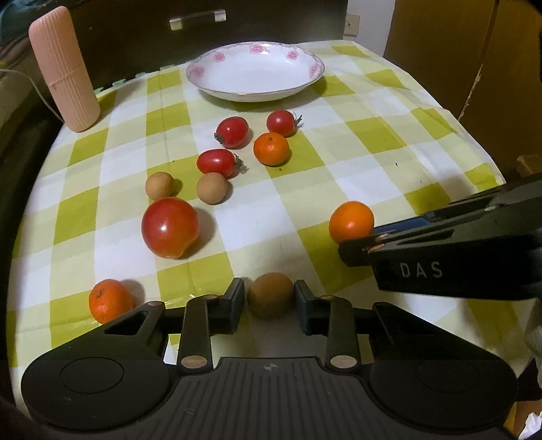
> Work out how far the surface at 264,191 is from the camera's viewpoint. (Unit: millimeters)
Close to 216 millimeters.
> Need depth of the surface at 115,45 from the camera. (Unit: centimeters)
About 27.8 centimeters from the camera.
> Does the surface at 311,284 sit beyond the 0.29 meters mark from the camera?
no
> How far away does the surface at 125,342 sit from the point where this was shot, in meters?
I'd estimate 0.063 meters.
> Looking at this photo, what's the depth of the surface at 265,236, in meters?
0.193 meters.
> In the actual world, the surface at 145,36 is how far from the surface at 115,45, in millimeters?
Just about 56 millimeters.
